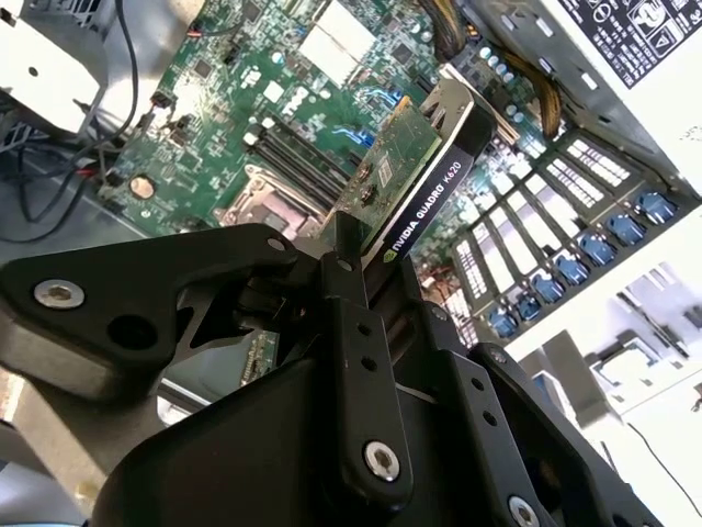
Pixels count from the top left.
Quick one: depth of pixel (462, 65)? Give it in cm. 33.4 cm
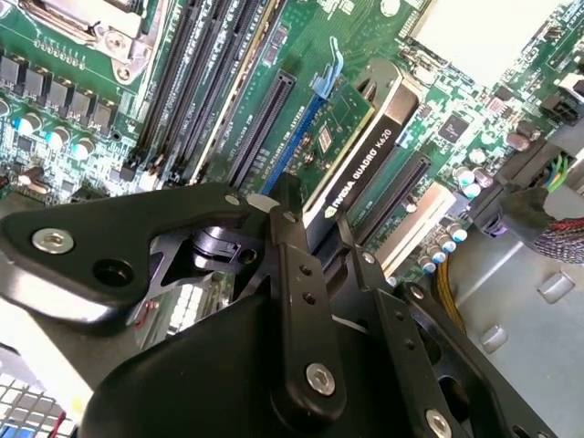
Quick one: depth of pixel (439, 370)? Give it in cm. 10.2 cm
